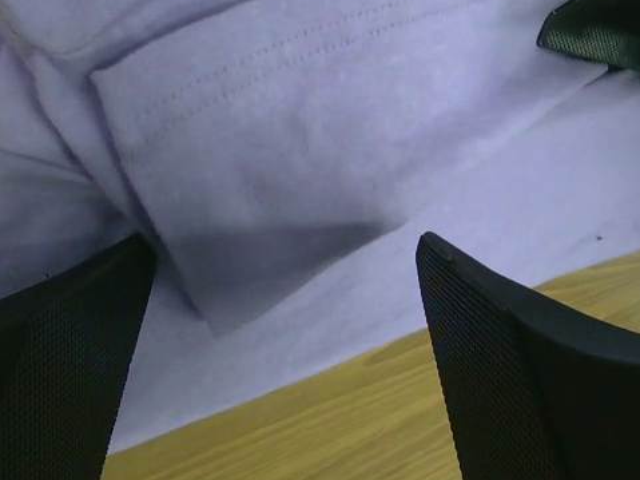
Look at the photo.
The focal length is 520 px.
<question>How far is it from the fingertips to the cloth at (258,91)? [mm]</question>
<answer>Roughly 43 millimeters.</answer>
